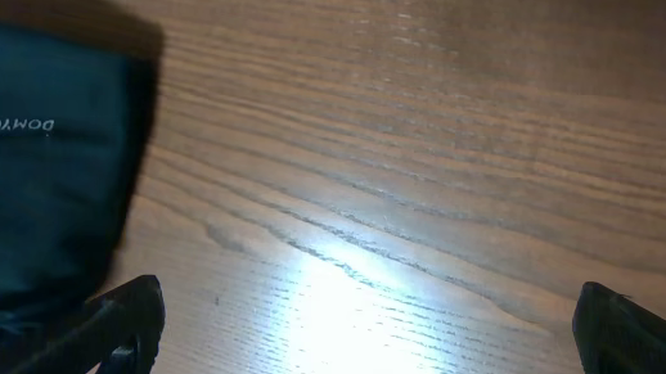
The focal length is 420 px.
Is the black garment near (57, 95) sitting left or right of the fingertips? Easy: left.
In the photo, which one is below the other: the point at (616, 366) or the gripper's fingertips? In the photo, the point at (616, 366) is below the gripper's fingertips.
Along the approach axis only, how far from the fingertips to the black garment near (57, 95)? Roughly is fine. Approximately 17 cm.
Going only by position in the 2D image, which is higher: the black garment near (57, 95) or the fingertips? In the 2D image, the black garment near (57, 95) appears higher than the fingertips.
